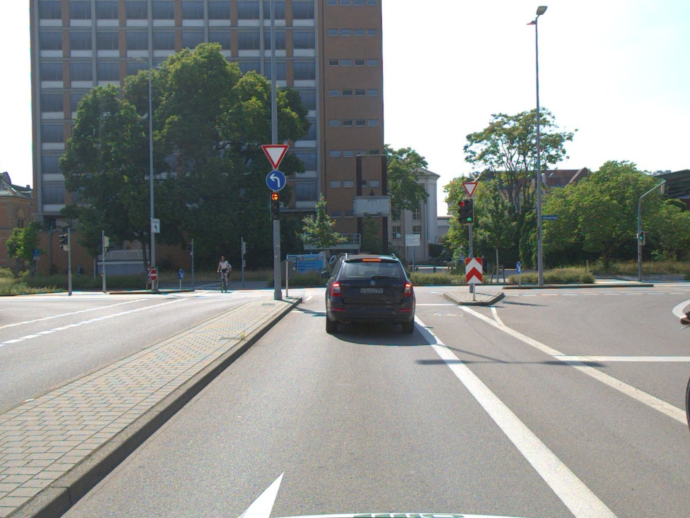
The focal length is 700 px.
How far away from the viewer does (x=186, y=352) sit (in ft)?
32.4

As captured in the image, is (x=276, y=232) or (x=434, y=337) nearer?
(x=434, y=337)

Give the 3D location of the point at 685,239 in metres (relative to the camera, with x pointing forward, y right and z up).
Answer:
(62.09, 30.92, 1.66)

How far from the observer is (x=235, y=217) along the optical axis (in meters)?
59.4

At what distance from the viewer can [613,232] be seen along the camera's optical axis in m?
57.9

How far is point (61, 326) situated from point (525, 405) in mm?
11964

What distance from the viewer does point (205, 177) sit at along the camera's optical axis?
58.2 metres

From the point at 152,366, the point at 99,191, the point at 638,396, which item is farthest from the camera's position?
the point at 99,191

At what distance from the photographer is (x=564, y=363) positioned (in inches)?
381

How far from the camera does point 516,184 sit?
76.3 meters

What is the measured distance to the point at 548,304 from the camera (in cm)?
2055

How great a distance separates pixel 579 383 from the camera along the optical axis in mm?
8206

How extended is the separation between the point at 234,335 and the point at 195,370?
11.5 ft

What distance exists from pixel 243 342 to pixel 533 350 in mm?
4587

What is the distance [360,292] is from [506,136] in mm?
66971

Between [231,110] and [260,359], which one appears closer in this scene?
[260,359]

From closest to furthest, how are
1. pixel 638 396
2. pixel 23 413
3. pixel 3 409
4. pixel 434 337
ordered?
pixel 23 413 → pixel 3 409 → pixel 638 396 → pixel 434 337

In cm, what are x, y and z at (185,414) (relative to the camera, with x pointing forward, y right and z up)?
(659, -149, -139)

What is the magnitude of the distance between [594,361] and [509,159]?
219 ft

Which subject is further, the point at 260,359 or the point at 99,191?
the point at 99,191

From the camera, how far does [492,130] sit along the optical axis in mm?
73004

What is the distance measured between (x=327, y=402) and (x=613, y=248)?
51340 millimetres

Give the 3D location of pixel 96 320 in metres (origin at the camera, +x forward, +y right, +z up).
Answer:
(17.47, -6.14, -1.43)
